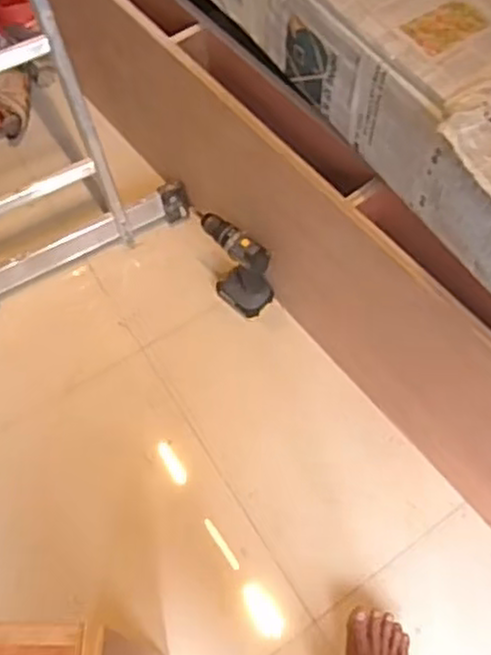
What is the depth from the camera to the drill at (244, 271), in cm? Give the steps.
Edge pixels: (225, 219), (249, 318)
Actual span across the view ≈ 21.3 cm
Apparent span = √((249 - 225)² + (318 - 219)²) = 102 px
Focal length ≈ 720 px
Depth = focal length · actual span / apparent span = 720 · 21.3 / 102 = 150.4 cm
